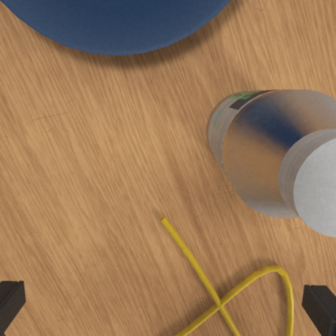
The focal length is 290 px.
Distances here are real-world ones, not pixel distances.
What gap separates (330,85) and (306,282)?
0.510ft

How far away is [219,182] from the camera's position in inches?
8.62

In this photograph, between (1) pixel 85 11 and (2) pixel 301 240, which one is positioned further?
(2) pixel 301 240

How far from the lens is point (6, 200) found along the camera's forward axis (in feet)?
0.750

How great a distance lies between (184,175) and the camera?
0.717 feet

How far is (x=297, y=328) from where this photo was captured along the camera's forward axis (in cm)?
24.8

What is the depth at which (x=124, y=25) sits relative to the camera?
181 mm

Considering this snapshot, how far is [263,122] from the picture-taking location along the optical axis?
0.352 feet

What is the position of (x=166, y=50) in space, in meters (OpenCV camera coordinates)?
(-0.001, -0.080, 0.197)

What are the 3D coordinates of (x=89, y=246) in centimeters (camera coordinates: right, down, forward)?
(-6.4, 6.4, 23.6)

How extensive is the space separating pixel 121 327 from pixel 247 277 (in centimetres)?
11.8

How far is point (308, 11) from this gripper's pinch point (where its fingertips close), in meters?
0.191

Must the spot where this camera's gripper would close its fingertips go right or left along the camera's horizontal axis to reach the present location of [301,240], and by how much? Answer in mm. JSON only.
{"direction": "right", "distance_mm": 107}

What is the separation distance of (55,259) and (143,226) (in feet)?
0.264

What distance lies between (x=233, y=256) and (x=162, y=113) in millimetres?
127

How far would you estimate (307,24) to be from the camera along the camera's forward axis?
0.190 meters

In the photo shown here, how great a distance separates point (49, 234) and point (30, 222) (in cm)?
1.8

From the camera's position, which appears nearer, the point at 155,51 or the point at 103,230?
the point at 155,51

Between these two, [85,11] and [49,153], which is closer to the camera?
[85,11]

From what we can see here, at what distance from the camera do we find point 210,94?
0.667ft

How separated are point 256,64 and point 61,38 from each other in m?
0.127

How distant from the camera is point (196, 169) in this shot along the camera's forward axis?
217 millimetres

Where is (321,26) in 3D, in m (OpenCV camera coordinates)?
(0.100, -0.093, 0.190)

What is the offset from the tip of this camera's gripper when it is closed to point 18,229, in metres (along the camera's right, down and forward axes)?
(-0.119, 0.000, 0.121)
